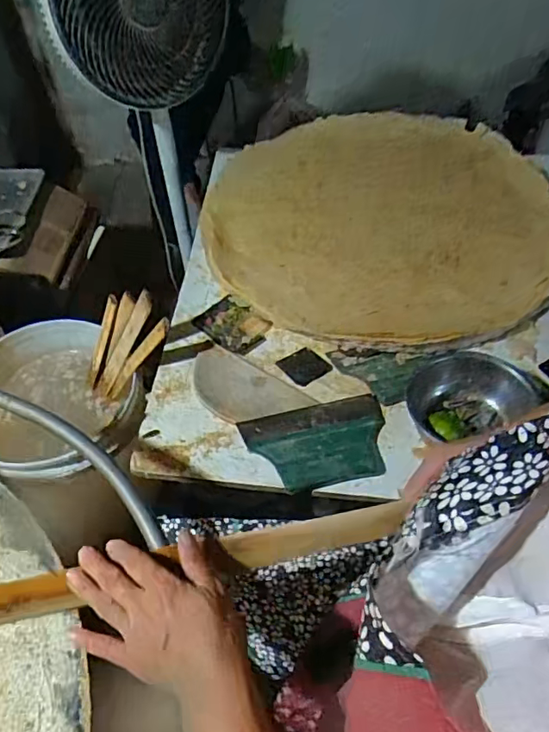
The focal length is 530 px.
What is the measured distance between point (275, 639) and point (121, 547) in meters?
0.22

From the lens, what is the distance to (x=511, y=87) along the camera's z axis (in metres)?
2.15

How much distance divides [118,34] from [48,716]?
0.94 meters

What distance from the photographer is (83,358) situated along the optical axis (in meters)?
0.95

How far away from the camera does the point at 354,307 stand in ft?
2.88

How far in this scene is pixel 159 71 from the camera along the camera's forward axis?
93.9 cm

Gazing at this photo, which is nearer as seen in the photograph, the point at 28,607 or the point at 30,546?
the point at 28,607

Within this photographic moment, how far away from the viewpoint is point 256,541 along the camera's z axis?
0.44 m

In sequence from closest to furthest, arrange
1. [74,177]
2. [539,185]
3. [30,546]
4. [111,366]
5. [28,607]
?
[28,607] → [30,546] → [111,366] → [539,185] → [74,177]

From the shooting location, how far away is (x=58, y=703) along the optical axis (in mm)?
383

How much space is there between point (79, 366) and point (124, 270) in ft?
2.13

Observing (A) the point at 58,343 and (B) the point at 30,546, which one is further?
(A) the point at 58,343

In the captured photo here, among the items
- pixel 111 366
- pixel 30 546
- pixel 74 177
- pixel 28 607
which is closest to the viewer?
pixel 28 607

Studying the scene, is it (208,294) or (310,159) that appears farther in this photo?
(310,159)

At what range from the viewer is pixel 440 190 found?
3.442 ft

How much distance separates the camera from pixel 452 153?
3.611 feet

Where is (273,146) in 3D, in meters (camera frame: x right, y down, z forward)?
(-0.006, -0.430, 1.132)

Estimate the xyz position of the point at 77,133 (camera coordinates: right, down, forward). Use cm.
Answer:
(-85.7, -98.7, 239.9)

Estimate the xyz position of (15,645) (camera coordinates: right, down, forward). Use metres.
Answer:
(-0.216, 0.233, 0.408)

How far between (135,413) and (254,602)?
1.204 feet

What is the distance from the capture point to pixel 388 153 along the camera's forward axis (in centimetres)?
110.5

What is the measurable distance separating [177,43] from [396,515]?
33.51 inches

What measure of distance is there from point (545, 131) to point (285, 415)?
177.1 centimetres
